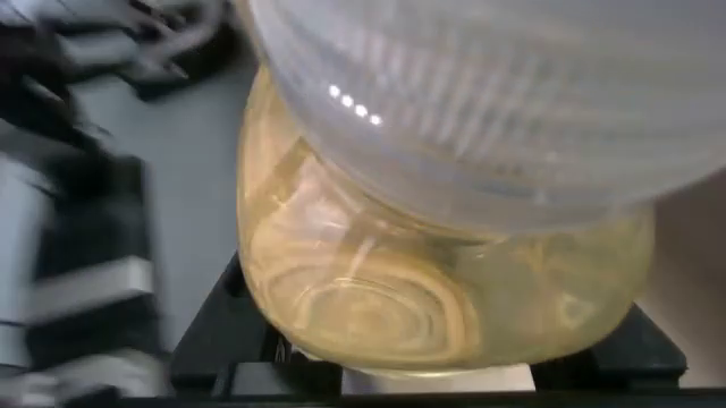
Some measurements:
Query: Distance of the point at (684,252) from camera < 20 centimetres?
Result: No
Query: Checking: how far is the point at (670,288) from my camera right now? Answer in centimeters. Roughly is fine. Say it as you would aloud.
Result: Thirty-five centimetres
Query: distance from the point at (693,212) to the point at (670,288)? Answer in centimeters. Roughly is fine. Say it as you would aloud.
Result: Ten centimetres
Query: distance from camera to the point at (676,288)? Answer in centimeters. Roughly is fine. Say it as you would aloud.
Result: Thirty-five centimetres
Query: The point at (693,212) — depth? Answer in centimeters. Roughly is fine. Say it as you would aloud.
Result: Thirty-nine centimetres
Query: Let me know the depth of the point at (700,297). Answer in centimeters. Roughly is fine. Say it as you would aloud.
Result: Thirty-five centimetres
